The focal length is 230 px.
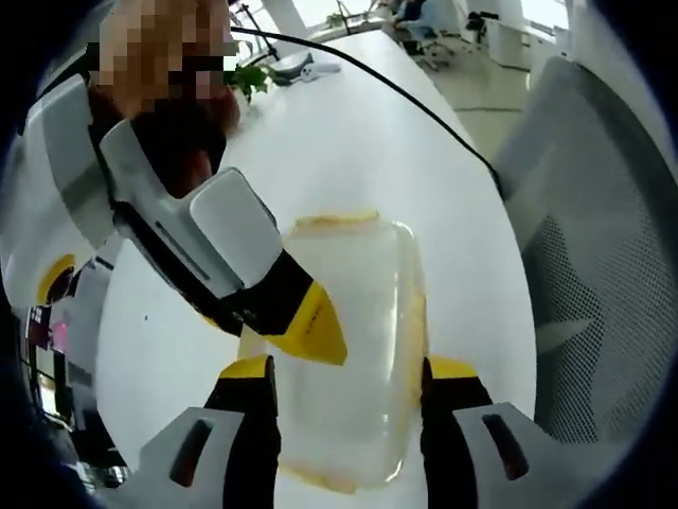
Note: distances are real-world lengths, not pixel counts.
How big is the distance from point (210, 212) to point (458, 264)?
195 mm

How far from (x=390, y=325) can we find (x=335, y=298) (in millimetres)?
58

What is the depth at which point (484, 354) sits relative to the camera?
14.4cm

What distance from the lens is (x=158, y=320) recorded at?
0.951ft

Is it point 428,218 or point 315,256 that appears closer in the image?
point 428,218

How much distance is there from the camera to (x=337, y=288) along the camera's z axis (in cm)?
21.4

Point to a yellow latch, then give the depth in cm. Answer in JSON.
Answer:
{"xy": [337, 220], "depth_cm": 25.0}

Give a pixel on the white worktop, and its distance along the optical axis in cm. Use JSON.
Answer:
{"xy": [360, 138], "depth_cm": 31.2}

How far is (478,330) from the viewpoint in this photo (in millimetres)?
155

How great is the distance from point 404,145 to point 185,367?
0.436 meters

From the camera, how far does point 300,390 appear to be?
0.584 ft

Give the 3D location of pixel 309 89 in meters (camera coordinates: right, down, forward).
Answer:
(-0.101, -0.478, 0.512)

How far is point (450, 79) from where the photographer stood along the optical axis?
5.716ft

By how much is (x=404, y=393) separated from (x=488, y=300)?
0.106 metres

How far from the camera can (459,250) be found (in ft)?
0.627

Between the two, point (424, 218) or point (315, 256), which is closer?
point (424, 218)

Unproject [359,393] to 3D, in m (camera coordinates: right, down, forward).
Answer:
(0.012, 0.115, 0.163)

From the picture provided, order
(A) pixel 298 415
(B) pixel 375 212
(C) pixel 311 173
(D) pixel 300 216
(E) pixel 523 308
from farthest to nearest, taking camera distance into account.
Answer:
(C) pixel 311 173 > (D) pixel 300 216 > (B) pixel 375 212 > (A) pixel 298 415 > (E) pixel 523 308

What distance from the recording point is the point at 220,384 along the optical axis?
73mm

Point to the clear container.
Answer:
(356, 350)
